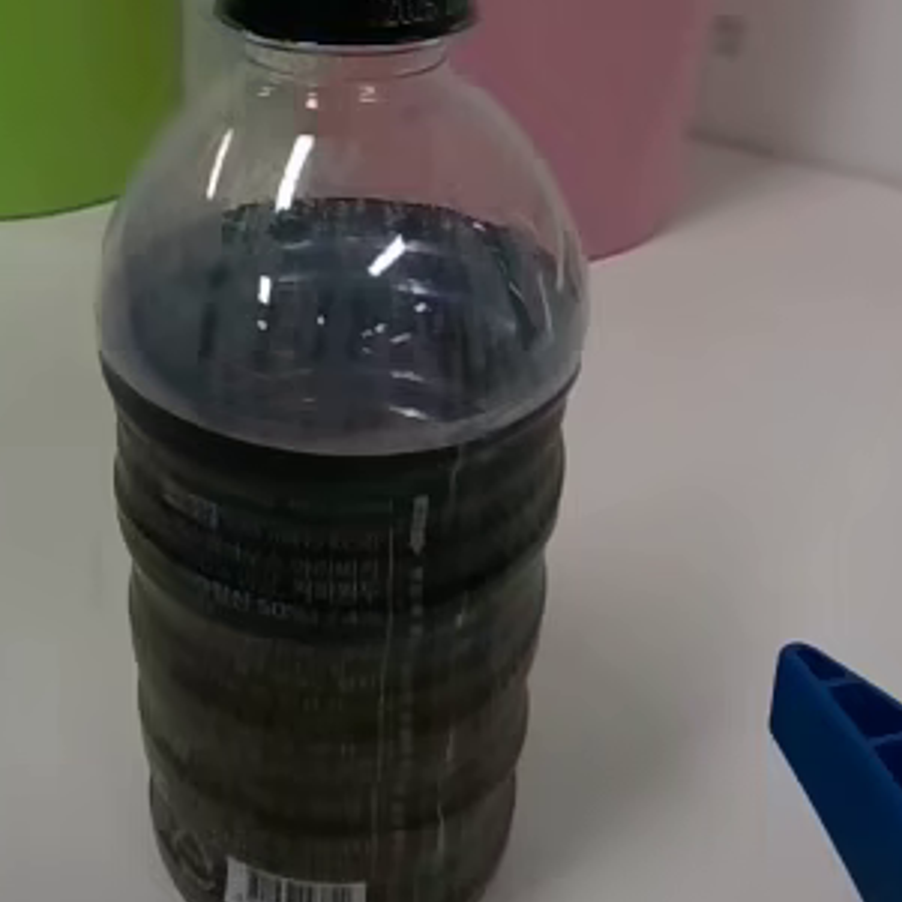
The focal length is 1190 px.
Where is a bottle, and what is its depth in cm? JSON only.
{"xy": [346, 412], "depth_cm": 14.1}
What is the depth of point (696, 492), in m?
0.324
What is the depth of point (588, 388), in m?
0.366
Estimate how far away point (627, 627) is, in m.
0.282
